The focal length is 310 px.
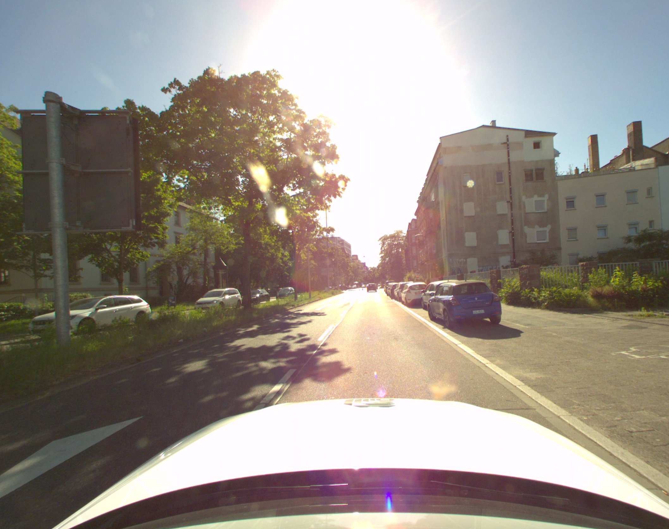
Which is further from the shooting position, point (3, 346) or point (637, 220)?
point (637, 220)

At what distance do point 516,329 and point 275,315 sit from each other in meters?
10.9

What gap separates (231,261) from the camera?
5143 centimetres

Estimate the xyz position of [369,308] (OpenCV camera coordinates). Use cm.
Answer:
(218, 258, 1800)

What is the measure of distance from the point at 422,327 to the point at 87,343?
28.0 feet

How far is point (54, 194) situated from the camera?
25.6 feet

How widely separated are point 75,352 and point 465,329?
9003 millimetres

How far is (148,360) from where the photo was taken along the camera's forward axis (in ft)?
22.2

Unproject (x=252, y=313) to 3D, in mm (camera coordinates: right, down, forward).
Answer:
(-3725, 2288, 14704)

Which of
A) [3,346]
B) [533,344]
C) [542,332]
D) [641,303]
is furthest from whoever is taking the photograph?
[641,303]

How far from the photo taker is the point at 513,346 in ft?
20.5

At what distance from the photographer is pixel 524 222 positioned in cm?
3499

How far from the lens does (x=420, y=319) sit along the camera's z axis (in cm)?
1214

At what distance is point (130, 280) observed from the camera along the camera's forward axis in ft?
122

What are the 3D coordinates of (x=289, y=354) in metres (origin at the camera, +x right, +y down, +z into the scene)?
(-0.94, 1.95, 6.74)

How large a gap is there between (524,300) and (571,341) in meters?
8.04

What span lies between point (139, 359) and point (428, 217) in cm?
4273

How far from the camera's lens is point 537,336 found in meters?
6.85

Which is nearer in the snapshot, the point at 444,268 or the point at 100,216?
the point at 100,216

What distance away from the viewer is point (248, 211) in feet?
50.0

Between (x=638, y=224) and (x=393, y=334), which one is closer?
(x=393, y=334)

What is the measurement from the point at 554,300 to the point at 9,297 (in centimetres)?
3907

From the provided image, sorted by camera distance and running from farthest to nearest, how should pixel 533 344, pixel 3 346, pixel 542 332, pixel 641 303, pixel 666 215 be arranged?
pixel 666 215
pixel 641 303
pixel 542 332
pixel 533 344
pixel 3 346
